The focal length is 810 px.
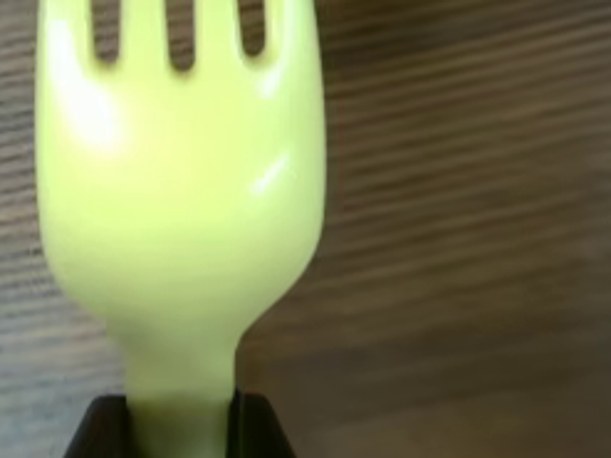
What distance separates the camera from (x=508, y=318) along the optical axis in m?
0.152

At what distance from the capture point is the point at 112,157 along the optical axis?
0.077 metres

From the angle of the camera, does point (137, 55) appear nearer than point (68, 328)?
Yes

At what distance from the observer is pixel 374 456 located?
16.2cm

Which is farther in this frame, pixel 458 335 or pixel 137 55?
pixel 458 335

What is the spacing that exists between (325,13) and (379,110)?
0.060 feet

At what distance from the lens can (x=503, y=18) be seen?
12.7 centimetres

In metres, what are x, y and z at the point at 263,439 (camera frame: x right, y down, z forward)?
(-0.004, 0.021, 0.082)

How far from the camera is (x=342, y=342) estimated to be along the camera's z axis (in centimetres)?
14.9

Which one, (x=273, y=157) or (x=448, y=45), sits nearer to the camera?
(x=273, y=157)

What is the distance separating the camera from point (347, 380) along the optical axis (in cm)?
15.3

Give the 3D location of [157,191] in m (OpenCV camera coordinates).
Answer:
(-0.015, -0.004, 0.078)

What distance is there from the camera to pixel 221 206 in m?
0.080

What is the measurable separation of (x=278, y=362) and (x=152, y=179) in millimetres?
77

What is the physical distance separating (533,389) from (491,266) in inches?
1.12

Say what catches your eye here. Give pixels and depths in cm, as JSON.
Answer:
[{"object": "yellow fork", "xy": [184, 174], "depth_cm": 7.9}]

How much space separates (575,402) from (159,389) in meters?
0.100

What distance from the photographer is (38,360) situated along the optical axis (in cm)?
14.2
